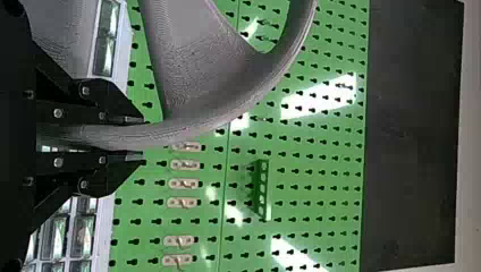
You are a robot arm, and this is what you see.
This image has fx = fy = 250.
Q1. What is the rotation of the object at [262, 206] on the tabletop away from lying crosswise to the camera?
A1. 85°

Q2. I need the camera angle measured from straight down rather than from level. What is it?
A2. 19°

